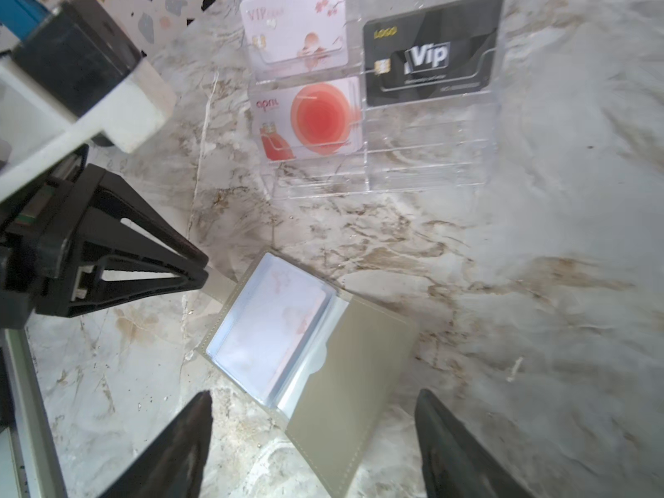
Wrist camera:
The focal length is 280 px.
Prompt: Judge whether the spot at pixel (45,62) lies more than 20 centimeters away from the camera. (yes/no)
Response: no

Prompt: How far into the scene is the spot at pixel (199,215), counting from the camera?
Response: around 29.5 centimeters

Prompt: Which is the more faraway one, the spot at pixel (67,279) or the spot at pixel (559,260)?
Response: the spot at pixel (559,260)

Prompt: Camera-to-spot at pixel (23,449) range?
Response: around 23.5 centimeters

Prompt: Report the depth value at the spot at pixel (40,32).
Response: around 8.7 centimeters

